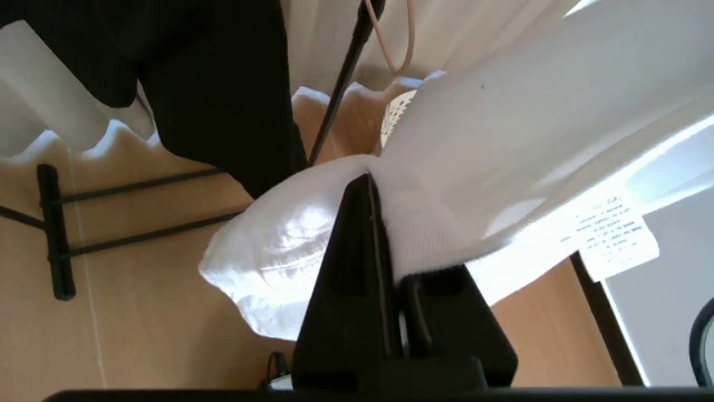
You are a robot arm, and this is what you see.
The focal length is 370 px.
**Question:** Give me the range from the camera to the point at [73, 350].
**Answer:** 98.0 cm.

**Question:** Give me the range from the camera to the point at [669, 342].
**Answer:** 122.8 cm.

**Question:** Give me the range from the camera to the point at [526, 352].
**Answer:** 133.0 cm.

